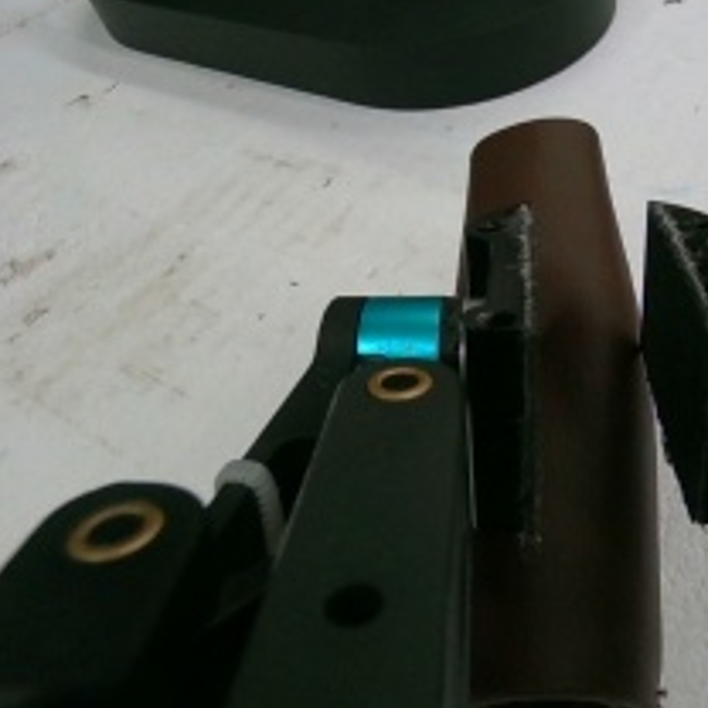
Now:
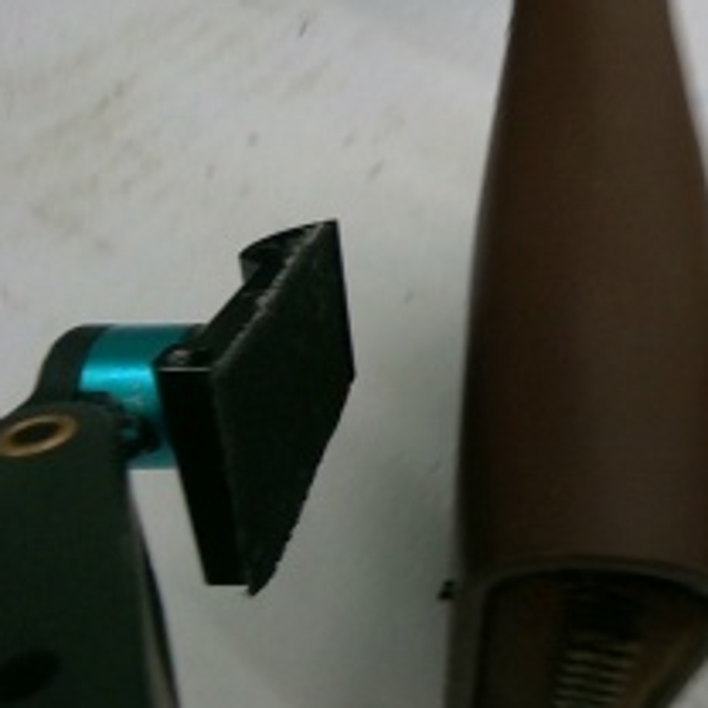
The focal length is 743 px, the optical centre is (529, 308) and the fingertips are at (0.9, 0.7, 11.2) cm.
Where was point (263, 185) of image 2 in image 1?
[305, 323]
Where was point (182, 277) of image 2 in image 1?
[244, 411]
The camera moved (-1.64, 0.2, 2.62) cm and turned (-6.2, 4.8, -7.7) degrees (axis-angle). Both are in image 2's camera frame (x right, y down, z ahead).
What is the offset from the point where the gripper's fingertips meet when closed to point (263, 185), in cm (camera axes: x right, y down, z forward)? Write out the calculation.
Same point in image 1: (305, 323)
Lens distortion: small
Without the rotation = (305, 323) rotated by (6.2, -4.8, 7.7) degrees = (239, 206)
Parallax in x = 239 - 263 = -24 px
Pixels from centre = 239 - 529 = -290 px
Depth = (focal length * move right - pixels from centre * move ahead) / parallax = (743 * (-1.64) - (-290) * 2.62) / (-24) = (-1218.52 - (-759.8)) / (-24) = -458.72 / (-24) = 19.1 cm
Right of the camera = (x - centre x) * depth / focal length = (263 - 529) * 19.1 / 743 = -6.8 cm
Down from the camera = (y - centre y) * depth / focal length = (185 - 308) * 19.1 / 743 = -3.2 cm
From the fingertips = (right, down, depth) - fingertips = (-6.8, -3.2, 19.1) - (0.9, 0.7, 11.2) = (-7.7, -3.9, 7.9) cm
Would closing now pinch that exact spot? no
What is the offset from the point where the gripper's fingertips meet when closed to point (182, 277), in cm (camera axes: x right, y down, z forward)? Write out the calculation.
Same point in image 1: (244, 411)
Lens distortion: small
Without the rotation = (244, 411) rotated by (6.2, -4.8, 7.7) degrees = (166, 288)
Parallax in x = 166 - 182 = -16 px
Pixels from centre = 166 - 529 = -363 px
Depth = (focal length * move right - pixels from centre * move ahead) / parallax = (743 * (-1.64) - (-363) * 2.62) / (-16) = (-1218.52 - (-951.06)) / (-16) = -267.46 / (-16) = 16.7 cm
Right of the camera = (x - centre x) * depth / focal length = (182 - 529) * 16.7 / 743 = -7.8 cm
Down from the camera = (y - centre y) * depth / focal length = (277 - 308) * 16.7 / 743 = -0.7 cm
From the fingertips = (right, down, depth) - fingertips = (-7.8, -0.7, 16.7) - (0.9, 0.7, 11.2) = (-8.7, -1.4, 5.5) cm
Would closing now pinch that exact spot? no
